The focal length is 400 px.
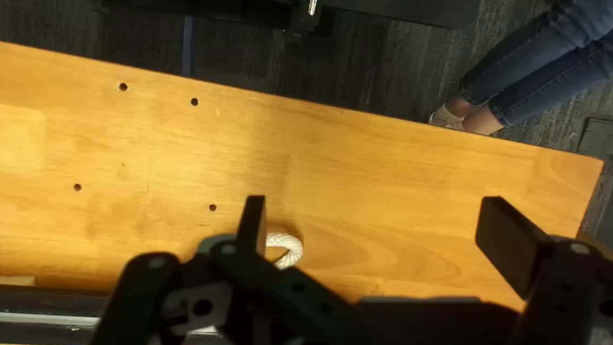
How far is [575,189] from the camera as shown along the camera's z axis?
56.2cm

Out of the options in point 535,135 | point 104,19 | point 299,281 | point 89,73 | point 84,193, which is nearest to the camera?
point 299,281

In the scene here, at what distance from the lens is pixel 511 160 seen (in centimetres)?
53.7

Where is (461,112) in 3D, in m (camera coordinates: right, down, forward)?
(0.496, -0.192, 1.277)

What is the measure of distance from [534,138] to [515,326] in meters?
1.700

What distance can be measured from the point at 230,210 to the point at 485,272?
0.374 m

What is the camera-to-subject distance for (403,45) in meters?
1.354

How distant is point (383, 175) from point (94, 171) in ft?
1.160

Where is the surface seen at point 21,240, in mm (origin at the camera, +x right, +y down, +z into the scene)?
(-343, 82, 474)

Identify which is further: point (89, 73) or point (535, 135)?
point (535, 135)

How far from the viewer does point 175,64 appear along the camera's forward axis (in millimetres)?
1272

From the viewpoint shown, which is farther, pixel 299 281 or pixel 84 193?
pixel 84 193

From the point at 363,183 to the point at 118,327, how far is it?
0.448m

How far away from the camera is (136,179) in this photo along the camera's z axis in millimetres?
475

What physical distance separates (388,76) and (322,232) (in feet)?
3.216

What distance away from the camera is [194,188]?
488 millimetres

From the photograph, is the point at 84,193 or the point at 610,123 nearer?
the point at 84,193

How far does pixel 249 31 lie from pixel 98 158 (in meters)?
0.921

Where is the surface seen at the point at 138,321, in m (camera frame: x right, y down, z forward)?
(-0.036, 0.032, 0.085)

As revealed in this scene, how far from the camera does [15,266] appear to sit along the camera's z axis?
1.578 ft

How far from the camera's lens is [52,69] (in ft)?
1.419

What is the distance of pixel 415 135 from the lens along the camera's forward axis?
0.510 meters

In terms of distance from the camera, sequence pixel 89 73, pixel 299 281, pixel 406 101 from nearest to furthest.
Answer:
pixel 299 281, pixel 89 73, pixel 406 101
